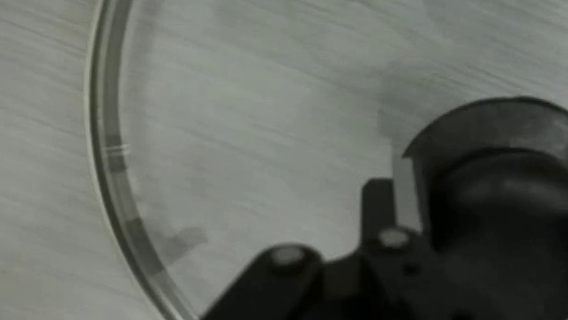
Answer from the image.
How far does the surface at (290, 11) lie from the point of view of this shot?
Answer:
About 21.1 centimetres.
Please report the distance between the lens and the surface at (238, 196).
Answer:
About 24.6 centimetres.
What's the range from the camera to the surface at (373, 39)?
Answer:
About 21.0 centimetres.
